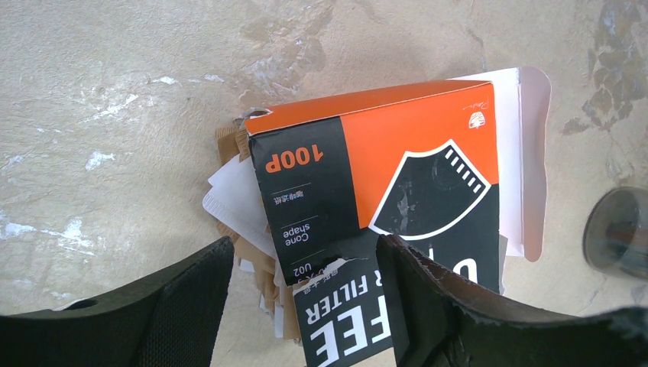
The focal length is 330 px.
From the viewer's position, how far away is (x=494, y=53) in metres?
0.23

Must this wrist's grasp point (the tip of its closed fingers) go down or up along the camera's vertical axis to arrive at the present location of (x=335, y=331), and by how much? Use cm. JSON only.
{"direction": "down", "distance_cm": 4.9}

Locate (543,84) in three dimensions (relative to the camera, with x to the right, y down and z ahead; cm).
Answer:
(12.5, -5.9, 18.9)

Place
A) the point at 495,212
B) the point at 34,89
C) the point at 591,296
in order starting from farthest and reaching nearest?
1. the point at 591,296
2. the point at 495,212
3. the point at 34,89

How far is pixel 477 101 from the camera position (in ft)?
0.55

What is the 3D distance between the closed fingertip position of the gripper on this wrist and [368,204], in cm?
3.2

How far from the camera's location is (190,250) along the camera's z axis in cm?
18.4

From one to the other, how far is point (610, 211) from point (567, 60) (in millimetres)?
156

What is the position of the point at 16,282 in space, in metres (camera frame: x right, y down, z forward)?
(-0.151, 0.046, 0.157)

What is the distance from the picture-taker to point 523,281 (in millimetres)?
294

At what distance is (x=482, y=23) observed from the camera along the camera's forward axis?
22.5cm

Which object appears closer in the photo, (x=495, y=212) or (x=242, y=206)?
(x=242, y=206)

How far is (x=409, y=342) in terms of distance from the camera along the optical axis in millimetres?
100

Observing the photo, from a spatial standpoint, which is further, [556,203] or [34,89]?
[556,203]

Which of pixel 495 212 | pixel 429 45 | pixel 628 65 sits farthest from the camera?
pixel 628 65

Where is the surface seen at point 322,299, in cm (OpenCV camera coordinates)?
(-0.3, 5.4, 15.5)

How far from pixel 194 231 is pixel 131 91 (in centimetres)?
7.8

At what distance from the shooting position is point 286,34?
0.18 meters

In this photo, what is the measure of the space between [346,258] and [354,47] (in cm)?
12.3

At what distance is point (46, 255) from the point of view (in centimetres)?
15.9

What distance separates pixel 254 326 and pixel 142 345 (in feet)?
0.49

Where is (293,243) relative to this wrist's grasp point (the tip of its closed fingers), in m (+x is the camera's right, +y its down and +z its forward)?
(-0.008, 0.001, -0.002)

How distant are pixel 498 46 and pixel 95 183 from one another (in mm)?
267

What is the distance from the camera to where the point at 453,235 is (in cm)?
18.2

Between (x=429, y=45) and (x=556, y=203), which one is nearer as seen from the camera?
(x=429, y=45)

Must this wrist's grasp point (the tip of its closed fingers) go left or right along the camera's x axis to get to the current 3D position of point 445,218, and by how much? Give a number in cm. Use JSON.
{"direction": "right", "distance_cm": 7.1}

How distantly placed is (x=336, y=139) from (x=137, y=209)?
0.364 feet
